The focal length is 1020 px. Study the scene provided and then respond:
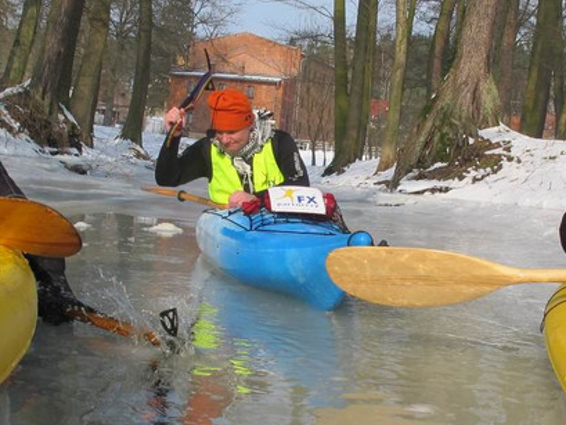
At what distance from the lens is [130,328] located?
458 centimetres

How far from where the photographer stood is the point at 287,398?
3.83 m

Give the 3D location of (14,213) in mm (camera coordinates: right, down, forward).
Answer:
(-973, 6, 3733)

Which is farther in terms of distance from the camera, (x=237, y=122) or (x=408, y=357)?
(x=237, y=122)

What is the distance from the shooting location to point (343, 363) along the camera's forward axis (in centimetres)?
452

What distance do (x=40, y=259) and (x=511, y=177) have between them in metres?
9.00

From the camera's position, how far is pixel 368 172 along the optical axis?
18.9 metres

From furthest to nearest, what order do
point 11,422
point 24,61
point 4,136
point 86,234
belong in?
point 24,61, point 4,136, point 86,234, point 11,422

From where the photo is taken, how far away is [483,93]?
14.1 m

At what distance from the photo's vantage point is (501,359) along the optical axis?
4.72 meters

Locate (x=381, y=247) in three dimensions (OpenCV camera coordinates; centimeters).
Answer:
(43, 15, 446)

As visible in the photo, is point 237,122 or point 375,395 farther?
point 237,122

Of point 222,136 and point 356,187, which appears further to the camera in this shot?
point 356,187

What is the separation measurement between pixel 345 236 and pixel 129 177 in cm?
969

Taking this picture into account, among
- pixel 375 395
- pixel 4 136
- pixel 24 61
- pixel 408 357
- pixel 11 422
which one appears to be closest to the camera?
pixel 11 422

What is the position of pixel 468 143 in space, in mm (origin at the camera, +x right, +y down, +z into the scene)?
(2554, -951, 13964)

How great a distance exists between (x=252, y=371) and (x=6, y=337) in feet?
5.01

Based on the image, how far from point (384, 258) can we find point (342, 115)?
17.3 m

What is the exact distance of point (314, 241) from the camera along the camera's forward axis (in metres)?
5.82

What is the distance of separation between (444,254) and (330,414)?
39.5 inches

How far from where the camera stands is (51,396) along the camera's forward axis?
11.9 feet

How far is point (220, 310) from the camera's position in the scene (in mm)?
5569

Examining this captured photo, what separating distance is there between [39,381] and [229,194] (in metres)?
3.70
